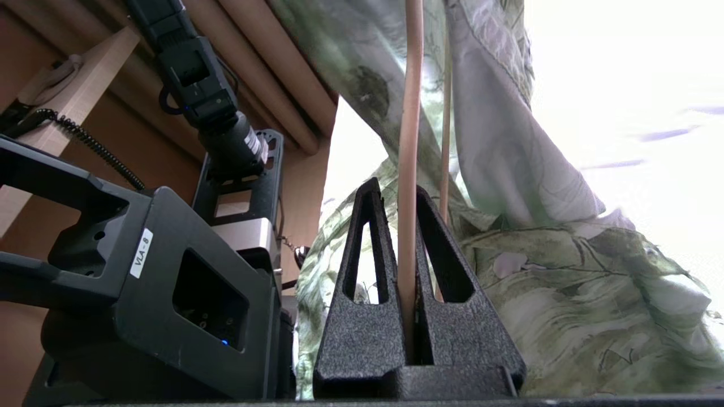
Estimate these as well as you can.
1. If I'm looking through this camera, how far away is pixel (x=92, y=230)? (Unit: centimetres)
27
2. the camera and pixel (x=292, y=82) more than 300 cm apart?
nope
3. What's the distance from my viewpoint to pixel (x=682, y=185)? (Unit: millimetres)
348
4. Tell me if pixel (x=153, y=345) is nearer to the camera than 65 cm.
yep
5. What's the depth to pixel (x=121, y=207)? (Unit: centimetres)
29
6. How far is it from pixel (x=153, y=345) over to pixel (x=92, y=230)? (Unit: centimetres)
10
